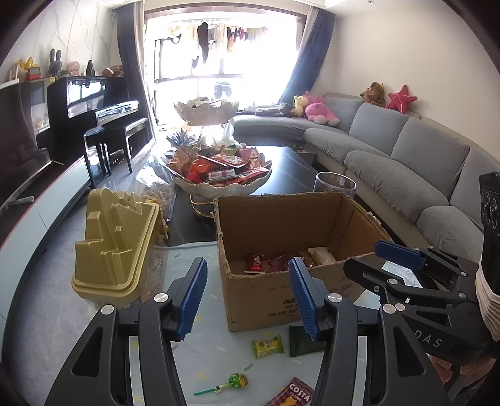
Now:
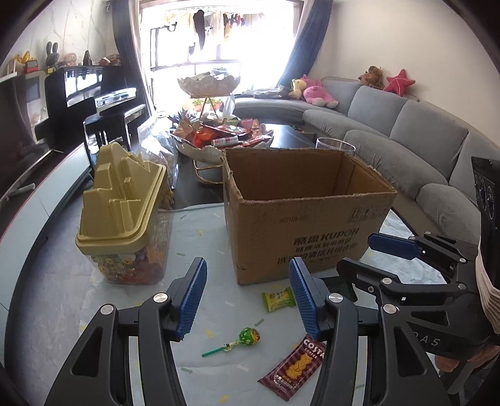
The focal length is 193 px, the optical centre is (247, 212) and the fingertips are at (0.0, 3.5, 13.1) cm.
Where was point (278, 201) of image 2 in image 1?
[266, 274]
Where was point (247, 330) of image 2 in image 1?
[236, 376]
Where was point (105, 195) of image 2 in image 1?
[96, 247]
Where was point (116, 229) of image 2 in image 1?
[109, 279]
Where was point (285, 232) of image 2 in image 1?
[274, 295]
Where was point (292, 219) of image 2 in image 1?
[280, 287]
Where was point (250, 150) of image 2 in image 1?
[245, 195]
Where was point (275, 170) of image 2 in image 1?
[270, 217]
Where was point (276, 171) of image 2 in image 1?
[271, 218]
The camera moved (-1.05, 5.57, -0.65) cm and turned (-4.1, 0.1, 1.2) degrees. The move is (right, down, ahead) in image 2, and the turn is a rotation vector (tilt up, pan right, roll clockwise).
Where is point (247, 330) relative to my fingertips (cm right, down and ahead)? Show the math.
Same point in image 1: (236, 376)
Lens distortion: too large to triangulate
Estimated depth ≈ 20.1 cm
Right of the camera ≈ 0.0 cm
Down from the camera ≈ 14.2 cm
From the fingertips = (right, down, depth) - fingertips = (0.0, 14.2, 20.1) - (0.0, 3.5, 13.1) = (0.0, 10.7, 7.0) cm
Between the fingers? no
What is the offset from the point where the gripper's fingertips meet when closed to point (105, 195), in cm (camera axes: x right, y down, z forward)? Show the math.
Same point in image 1: (96, 247)
Lens distortion: too large to triangulate
Estimated depth ≈ 18.7 cm
Right of the camera ≈ -17.4 cm
Down from the camera ≈ -2.1 cm
From the fingertips = (right, down, depth) - fingertips = (-17.4, -2.1, 18.7) - (0.0, 3.5, 13.1) = (-17.4, -5.6, 5.6) cm
Between the fingers? no
